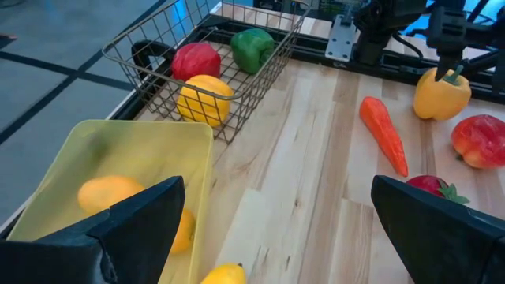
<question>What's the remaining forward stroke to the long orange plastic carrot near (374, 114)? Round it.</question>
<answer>~0.31 m</answer>
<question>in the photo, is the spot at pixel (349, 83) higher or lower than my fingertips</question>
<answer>higher</answer>
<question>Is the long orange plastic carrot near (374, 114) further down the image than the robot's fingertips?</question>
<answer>no</answer>
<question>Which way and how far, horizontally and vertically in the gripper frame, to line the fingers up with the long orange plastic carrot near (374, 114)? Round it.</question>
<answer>right by 0.18 m and down by 0.04 m</answer>
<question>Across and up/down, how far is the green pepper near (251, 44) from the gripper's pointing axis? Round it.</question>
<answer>left by 0.02 m and up by 0.07 m</answer>
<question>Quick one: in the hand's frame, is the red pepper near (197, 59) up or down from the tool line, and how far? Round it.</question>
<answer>up by 0.04 m</answer>
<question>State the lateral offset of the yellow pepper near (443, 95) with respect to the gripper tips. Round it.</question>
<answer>right by 0.28 m</answer>
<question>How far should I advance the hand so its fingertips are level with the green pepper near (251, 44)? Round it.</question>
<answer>~0.40 m</answer>
